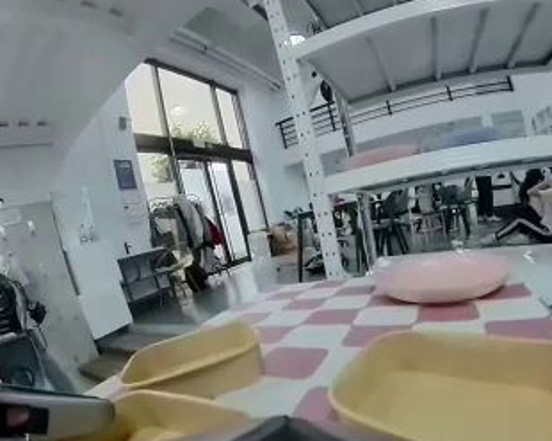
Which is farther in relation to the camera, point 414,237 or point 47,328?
point 414,237

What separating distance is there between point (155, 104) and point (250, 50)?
232.9cm

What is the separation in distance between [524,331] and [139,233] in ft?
13.14

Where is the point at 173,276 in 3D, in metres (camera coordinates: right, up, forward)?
(-1.495, -0.768, 3.741)

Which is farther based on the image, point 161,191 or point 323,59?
point 161,191

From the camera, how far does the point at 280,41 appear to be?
81.0cm

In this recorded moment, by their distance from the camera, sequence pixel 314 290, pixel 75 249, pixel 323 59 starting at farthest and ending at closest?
pixel 75 249, pixel 323 59, pixel 314 290

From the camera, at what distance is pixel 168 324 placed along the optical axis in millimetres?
2435

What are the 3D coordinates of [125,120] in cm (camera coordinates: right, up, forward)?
(-219.6, 155.9, 379.7)

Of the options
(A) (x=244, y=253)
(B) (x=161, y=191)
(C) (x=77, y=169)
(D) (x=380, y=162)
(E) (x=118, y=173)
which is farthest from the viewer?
(A) (x=244, y=253)

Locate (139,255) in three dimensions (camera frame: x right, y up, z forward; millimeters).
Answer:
(-1782, -394, 3339)

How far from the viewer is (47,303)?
216.9 centimetres

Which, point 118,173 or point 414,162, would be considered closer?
point 414,162

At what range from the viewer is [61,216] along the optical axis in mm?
2677

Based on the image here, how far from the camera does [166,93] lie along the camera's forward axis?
4800 mm

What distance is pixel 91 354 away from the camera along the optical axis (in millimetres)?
2349

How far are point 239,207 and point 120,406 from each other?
5707 millimetres

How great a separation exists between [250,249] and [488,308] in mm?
5573

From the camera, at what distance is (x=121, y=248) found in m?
3.27

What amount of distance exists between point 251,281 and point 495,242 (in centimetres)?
303.9

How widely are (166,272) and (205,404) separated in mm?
3813

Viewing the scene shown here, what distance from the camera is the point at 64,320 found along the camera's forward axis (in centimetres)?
225.7

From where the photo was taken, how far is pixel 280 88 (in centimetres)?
693.0
